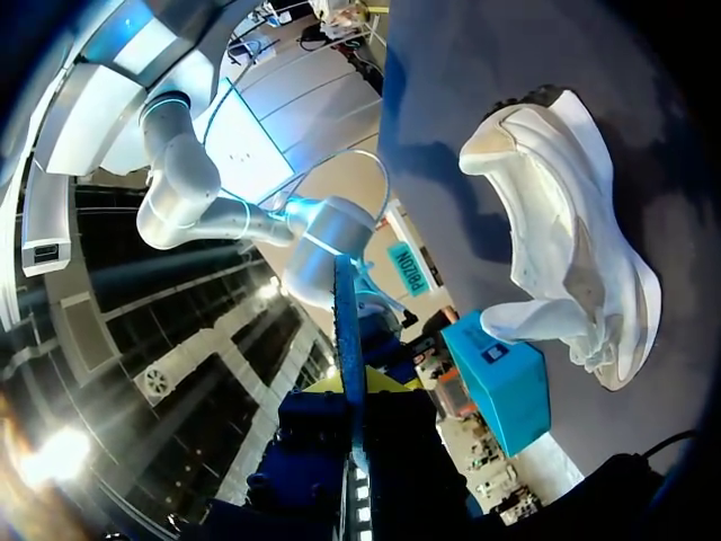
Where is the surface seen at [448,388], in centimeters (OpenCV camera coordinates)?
(139.8, 173.6, 321.7)

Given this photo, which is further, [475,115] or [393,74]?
[393,74]

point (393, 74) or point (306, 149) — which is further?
point (306, 149)

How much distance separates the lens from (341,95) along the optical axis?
1854 millimetres

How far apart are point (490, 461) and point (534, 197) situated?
27.103 ft

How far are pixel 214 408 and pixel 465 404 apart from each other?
4.490m

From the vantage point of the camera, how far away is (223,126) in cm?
130.7

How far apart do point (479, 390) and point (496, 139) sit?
0.856 meters

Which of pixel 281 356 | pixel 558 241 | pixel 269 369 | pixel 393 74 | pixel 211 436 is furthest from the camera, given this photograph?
pixel 281 356

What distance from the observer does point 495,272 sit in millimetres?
444

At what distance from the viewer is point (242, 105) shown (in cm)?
126.9

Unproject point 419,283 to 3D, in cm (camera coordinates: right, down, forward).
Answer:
(47.4, 5.7, 181.6)

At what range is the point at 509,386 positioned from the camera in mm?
365

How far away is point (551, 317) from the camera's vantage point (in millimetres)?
102

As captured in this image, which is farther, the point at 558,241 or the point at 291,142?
the point at 291,142

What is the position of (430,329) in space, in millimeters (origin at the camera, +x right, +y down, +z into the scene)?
(668, 495, 2100)

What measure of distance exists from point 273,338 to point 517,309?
6.674 meters

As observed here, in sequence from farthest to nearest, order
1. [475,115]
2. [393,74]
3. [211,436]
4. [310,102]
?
1. [211,436]
2. [310,102]
3. [393,74]
4. [475,115]

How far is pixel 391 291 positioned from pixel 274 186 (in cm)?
148.8

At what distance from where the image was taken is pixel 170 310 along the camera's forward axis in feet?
11.403

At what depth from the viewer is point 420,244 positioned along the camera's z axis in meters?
1.841

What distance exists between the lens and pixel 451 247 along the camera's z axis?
0.656 m

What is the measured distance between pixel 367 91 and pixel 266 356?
19.467 feet
